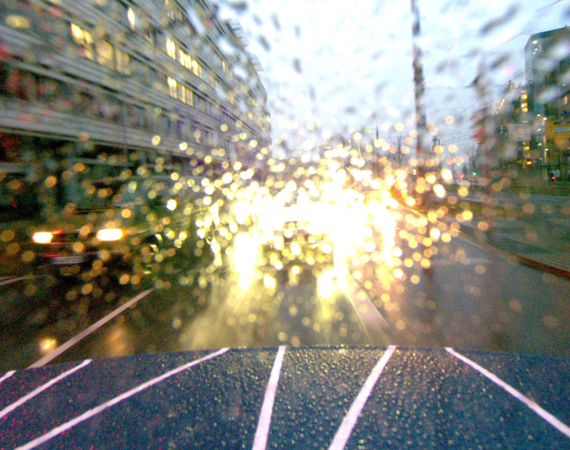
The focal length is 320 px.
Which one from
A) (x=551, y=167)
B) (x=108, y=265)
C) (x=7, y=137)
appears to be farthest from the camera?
(x=551, y=167)

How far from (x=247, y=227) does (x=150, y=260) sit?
7.38 metres

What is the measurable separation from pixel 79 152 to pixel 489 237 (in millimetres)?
20121

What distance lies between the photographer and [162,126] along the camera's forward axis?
23.7 metres

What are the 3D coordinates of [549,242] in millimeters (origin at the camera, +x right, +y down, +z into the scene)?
(6245, 375, 7869)

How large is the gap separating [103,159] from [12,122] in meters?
6.51

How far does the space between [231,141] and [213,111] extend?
6529mm

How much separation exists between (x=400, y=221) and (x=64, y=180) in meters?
16.5

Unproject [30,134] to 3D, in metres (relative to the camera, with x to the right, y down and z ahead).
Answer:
(-11.64, -4.12, 14.28)

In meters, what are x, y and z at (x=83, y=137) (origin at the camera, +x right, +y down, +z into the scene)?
(-10.86, -4.72, 16.83)

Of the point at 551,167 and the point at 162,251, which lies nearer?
the point at 162,251

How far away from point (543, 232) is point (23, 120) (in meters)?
20.0

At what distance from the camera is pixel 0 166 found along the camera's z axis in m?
15.1

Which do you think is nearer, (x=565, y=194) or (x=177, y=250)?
(x=177, y=250)

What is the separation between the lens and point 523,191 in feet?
94.7

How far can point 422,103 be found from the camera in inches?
581

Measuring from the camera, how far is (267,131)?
2637 inches

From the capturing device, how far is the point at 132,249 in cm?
547

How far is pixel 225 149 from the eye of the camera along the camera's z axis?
3751 cm

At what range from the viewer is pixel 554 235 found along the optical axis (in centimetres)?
872

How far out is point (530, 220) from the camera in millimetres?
11749

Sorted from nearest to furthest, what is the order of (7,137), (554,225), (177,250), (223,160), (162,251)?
(162,251), (177,250), (554,225), (7,137), (223,160)
